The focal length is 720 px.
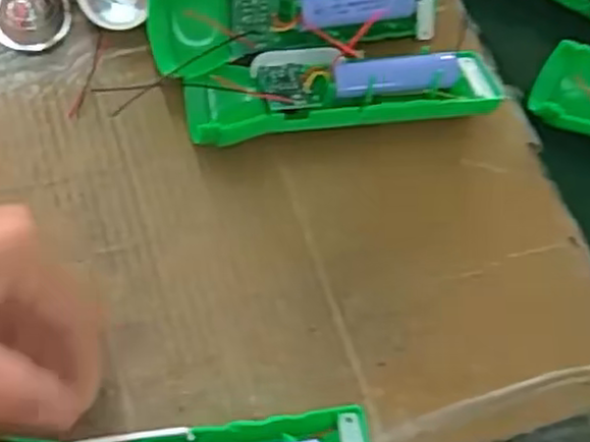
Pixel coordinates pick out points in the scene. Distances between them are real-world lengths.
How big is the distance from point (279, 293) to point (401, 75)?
0.127m

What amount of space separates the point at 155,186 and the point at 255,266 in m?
0.067

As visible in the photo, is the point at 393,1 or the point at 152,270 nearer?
the point at 152,270

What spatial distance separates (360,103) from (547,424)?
174 mm

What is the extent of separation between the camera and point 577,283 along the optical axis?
364 mm

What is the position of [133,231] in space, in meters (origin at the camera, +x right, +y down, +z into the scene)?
(-0.081, 0.005, 0.351)

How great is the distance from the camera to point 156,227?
0.353m

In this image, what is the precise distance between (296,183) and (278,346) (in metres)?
0.086

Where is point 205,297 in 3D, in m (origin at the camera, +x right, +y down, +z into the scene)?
(-0.044, 0.037, 0.343)

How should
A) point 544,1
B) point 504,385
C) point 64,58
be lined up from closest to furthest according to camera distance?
point 504,385
point 64,58
point 544,1

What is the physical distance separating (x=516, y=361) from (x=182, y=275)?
0.162 meters

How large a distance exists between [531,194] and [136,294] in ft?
0.678

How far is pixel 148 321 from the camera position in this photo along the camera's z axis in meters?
0.335

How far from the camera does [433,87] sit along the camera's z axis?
0.375 m

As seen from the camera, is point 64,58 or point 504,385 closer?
point 504,385

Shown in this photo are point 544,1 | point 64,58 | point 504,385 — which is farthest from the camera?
point 544,1

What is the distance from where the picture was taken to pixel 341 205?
1.217ft

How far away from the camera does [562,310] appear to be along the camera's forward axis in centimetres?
35.7

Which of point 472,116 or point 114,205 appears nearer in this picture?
point 114,205

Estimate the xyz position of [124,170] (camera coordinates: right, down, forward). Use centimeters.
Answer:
(-8.9, -2.6, 36.4)

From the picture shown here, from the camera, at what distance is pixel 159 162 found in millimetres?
370

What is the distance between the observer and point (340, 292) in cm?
35.2

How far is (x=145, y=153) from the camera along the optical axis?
37.1cm
